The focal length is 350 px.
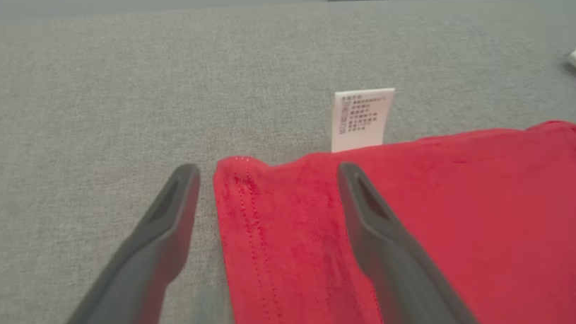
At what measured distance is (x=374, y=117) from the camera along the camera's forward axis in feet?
0.553

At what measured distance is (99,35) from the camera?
0.241 meters

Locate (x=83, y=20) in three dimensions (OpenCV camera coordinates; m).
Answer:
(-0.158, -0.109, 0.254)

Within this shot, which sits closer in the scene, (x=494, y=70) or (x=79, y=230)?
(x=79, y=230)

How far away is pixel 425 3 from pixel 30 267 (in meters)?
0.340

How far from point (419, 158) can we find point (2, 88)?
249mm

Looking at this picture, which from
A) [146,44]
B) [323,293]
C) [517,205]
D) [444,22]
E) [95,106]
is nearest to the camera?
[323,293]

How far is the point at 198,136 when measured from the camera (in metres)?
0.186

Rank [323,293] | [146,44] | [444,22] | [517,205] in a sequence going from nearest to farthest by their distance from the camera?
[323,293] → [517,205] → [146,44] → [444,22]

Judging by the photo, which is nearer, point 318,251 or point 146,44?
point 318,251

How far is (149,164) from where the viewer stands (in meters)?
0.174

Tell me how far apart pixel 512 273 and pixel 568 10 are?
30.4cm

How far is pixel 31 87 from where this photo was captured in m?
0.204

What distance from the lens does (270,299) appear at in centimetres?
13.4

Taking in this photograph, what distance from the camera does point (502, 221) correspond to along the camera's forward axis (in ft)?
0.533

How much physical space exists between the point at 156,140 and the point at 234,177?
0.054 metres

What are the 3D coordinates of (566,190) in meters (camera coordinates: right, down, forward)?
(0.139, 0.014, 0.175)

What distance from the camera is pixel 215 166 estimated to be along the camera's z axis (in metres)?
0.175

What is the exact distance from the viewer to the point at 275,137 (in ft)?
0.620

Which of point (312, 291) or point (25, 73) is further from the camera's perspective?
point (25, 73)

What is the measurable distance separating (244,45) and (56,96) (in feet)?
0.409

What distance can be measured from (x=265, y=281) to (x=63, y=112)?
0.502 feet

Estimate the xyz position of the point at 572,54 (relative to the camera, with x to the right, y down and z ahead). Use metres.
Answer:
(0.201, -0.076, 0.242)
